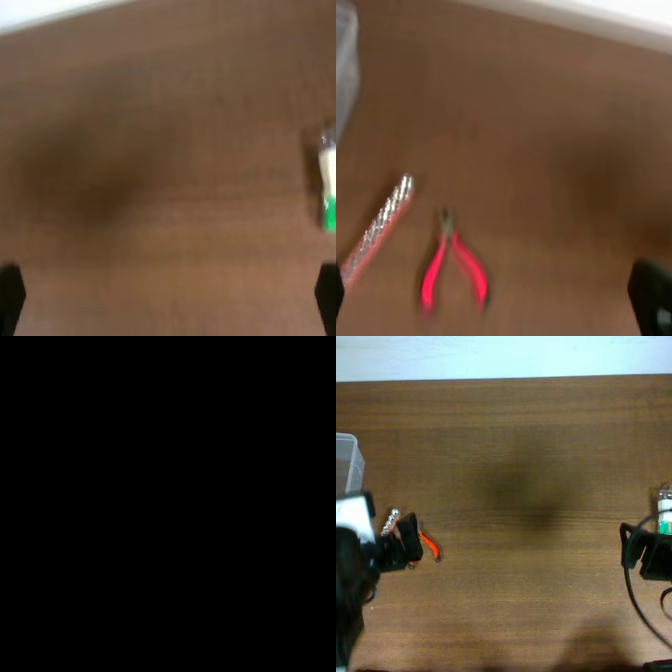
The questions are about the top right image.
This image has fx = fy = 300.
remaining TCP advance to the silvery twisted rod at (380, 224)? Roughly 19.5 centimeters ahead of the tips.
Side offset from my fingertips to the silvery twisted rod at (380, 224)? Maybe 11.6 centimeters left.
